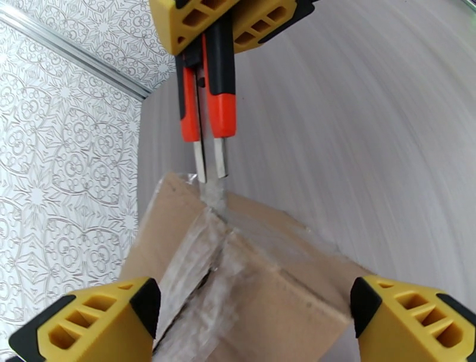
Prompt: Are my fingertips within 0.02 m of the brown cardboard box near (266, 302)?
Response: Yes

